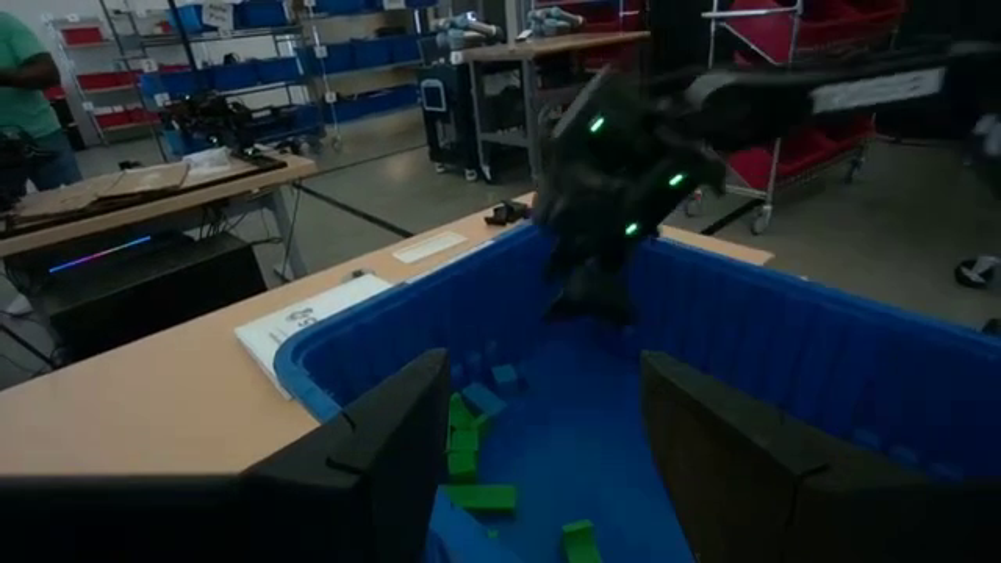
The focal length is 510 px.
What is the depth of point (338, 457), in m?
0.062
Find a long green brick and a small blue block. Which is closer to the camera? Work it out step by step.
Long green brick: pixel (474, 498), depth ≈ 52.2 cm
Small blue block: pixel (477, 393), depth ≈ 64.0 cm
Depths: 52.2 < 64.0
Closer to the camera: long green brick
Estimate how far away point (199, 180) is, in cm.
214.9
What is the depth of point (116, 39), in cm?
482.7
